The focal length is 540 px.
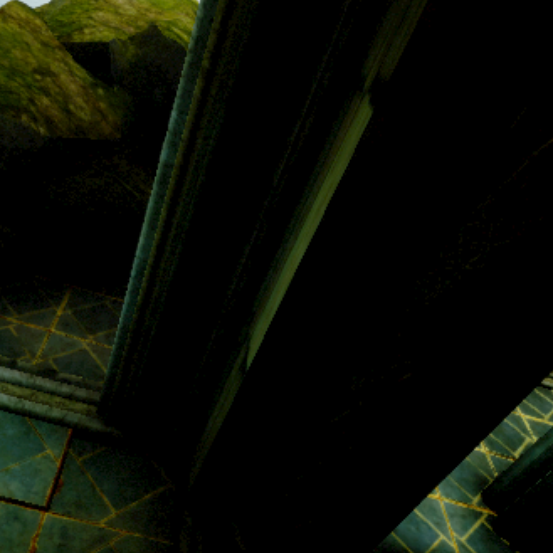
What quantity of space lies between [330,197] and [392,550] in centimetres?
414

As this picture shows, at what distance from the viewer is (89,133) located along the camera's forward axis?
7322 mm

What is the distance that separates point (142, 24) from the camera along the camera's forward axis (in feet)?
30.5

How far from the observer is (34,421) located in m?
4.17

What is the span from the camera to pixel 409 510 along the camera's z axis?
10.6 feet

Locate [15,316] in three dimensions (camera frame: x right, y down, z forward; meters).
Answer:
(-3.09, 0.46, 5.95)

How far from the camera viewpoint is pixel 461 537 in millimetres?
5809

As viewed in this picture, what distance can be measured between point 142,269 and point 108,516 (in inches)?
75.8

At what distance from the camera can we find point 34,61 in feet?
23.6

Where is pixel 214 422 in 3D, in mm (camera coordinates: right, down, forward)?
(-432, 1006, 3559)

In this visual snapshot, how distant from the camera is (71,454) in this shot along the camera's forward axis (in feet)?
13.5

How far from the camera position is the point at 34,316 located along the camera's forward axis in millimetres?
6072

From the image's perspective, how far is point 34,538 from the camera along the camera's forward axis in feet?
11.0

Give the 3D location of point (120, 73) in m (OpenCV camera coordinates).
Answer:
(-2.42, -3.00, 8.45)
